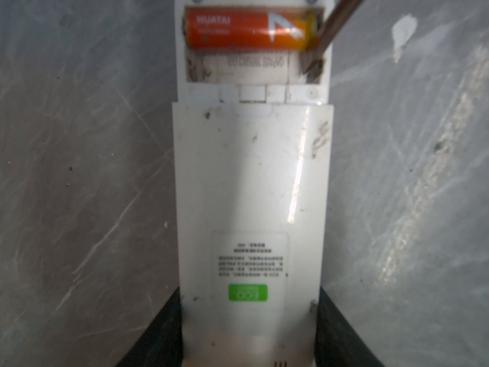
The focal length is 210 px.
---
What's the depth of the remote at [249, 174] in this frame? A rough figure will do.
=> 7 cm.
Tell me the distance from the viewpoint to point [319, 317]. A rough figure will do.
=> 8 cm.
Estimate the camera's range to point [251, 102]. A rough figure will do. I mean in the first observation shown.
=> 7 cm.
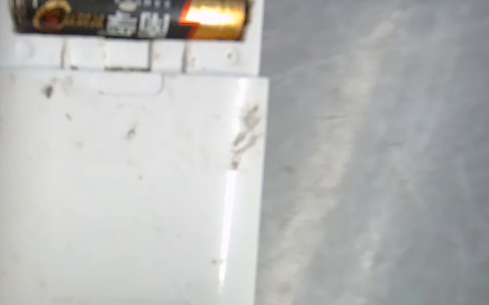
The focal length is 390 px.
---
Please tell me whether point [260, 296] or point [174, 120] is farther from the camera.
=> Point [260, 296].
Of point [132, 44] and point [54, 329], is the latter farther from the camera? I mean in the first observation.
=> Yes.
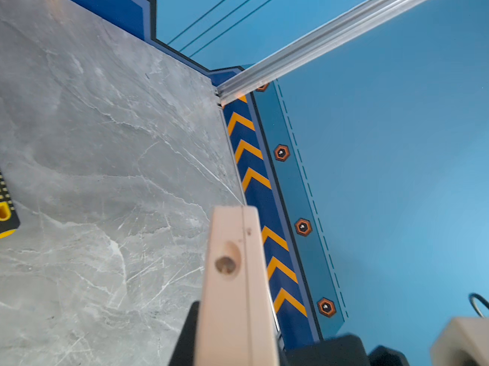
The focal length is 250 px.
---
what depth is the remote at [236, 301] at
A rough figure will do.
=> 7 cm.
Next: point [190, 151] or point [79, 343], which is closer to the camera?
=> Point [79, 343].
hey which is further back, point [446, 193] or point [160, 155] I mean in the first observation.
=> Point [160, 155].
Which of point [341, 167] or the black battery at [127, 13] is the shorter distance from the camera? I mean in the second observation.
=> The black battery at [127, 13].
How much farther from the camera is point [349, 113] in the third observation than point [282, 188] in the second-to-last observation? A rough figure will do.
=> 53 cm.
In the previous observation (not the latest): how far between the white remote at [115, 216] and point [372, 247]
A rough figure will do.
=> 6 cm.
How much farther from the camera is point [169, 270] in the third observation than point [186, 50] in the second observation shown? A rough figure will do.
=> 30 cm.
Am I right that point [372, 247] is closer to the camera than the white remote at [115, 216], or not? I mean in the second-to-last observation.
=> No.
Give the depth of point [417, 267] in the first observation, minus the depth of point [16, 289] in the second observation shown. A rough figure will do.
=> 2 cm.
